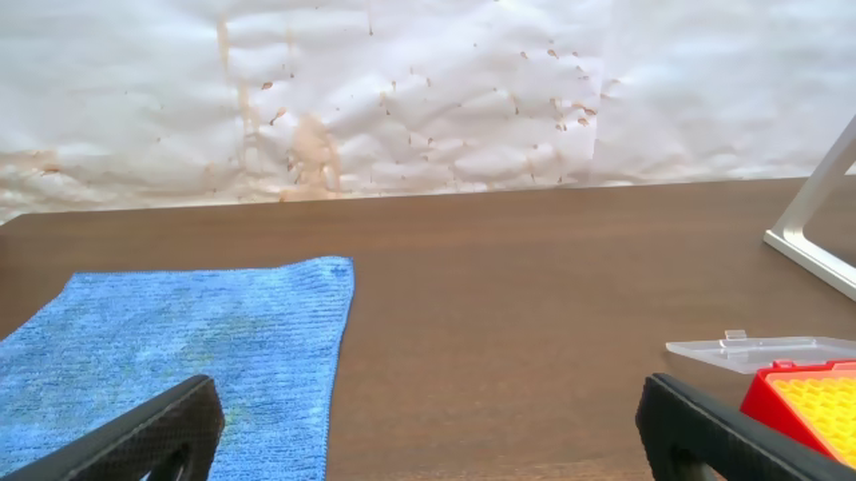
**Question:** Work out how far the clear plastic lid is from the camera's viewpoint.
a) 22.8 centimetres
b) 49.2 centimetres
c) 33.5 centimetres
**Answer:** c

